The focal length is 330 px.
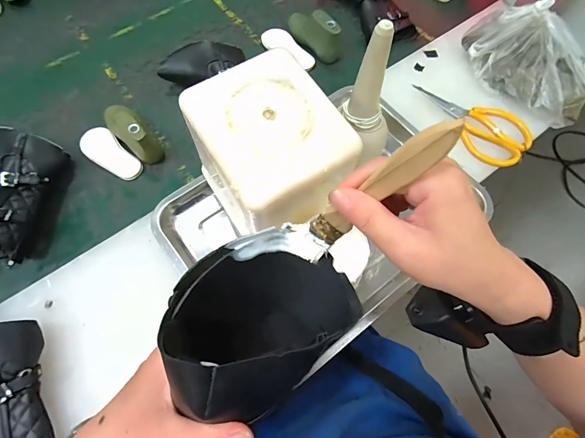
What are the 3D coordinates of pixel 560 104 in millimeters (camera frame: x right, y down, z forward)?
(396, -169, 491)

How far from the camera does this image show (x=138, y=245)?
1.485 feet

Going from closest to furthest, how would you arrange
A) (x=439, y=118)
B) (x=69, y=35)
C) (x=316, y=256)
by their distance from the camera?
(x=316, y=256) < (x=439, y=118) < (x=69, y=35)

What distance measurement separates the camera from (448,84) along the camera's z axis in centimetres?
56.1

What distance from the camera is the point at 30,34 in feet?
2.201

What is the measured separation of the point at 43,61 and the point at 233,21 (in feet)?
1.234

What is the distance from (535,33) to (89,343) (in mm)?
753

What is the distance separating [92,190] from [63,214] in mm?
55

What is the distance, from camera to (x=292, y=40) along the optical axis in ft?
2.093

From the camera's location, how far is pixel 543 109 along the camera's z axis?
1.662 feet

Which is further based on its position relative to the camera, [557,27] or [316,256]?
[557,27]

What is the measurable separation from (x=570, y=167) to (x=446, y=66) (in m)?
1.290

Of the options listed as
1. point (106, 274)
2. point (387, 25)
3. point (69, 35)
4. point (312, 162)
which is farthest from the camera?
point (69, 35)

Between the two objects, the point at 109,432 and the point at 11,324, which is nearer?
the point at 109,432

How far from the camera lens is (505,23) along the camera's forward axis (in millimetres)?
498

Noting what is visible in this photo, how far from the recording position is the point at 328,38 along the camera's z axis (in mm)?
600

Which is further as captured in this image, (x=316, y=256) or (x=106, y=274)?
(x=106, y=274)

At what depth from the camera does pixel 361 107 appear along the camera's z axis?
0.421 meters

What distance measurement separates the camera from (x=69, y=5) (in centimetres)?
70.9

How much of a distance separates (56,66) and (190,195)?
0.441 meters

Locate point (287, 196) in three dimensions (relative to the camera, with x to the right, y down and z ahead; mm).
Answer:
(-5, -21, 299)

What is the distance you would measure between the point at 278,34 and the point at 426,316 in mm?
608

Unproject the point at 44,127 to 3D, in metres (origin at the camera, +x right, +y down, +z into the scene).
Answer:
(-0.432, -0.160, 0.580)
